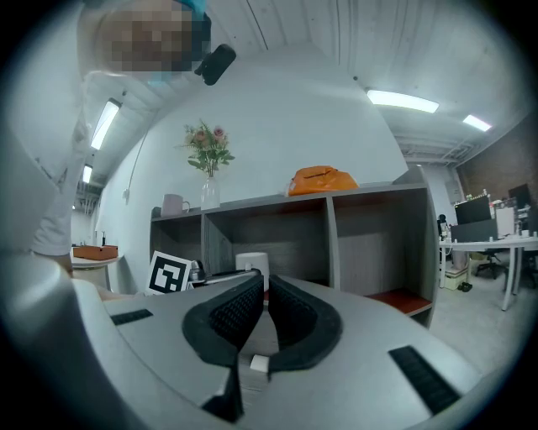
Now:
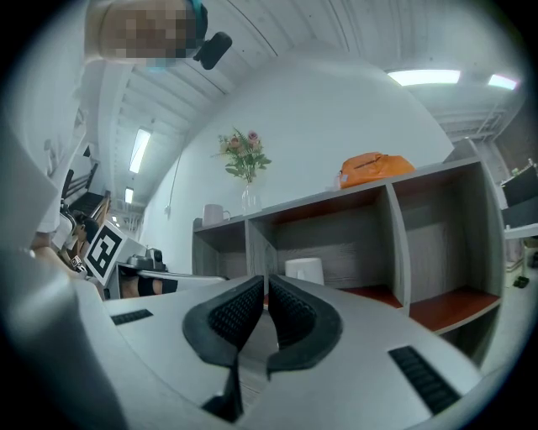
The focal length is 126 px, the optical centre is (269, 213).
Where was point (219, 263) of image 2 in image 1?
[177, 253]
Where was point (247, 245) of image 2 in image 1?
[202, 238]
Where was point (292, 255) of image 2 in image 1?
[245, 249]
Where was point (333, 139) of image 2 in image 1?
[296, 146]
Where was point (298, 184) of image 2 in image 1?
[256, 183]
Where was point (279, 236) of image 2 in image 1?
[234, 231]
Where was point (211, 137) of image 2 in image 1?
[179, 123]
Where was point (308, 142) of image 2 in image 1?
[273, 144]
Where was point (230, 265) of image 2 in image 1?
[186, 256]
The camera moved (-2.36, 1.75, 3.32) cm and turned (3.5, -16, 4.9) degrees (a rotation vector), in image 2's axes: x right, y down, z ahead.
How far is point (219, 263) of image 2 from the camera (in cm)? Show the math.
In image 1: (177, 253)
Lens distortion: too large to triangulate
Estimated depth ~ 54.1 cm
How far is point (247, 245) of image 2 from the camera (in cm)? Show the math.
In image 1: (202, 238)
Lens distortion: small
Without the rotation = (202, 238) rotated by (-3.5, 16, -4.9) degrees = (244, 247)
Shift in x = 244 - 247 = -3 px, too small to triangulate
Estimated depth ~ 30.3 cm
